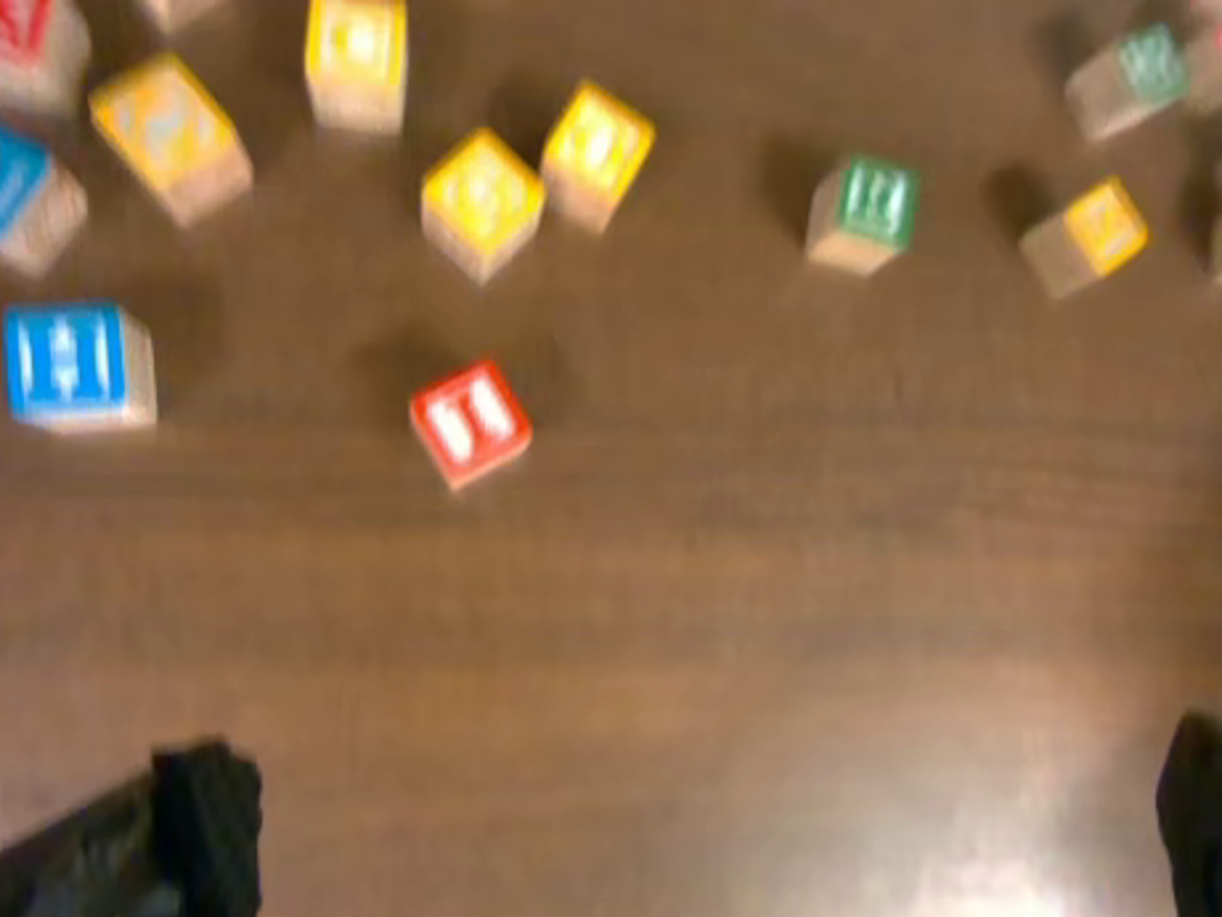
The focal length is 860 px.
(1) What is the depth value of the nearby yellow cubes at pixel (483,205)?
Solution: Close to 293 millimetres.
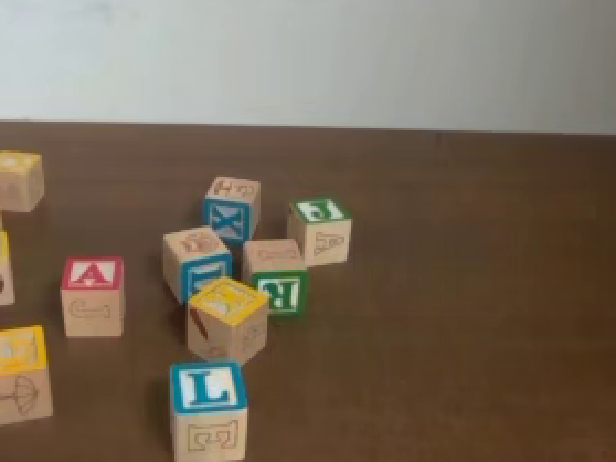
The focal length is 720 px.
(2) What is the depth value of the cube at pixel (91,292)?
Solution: Close to 368 millimetres.
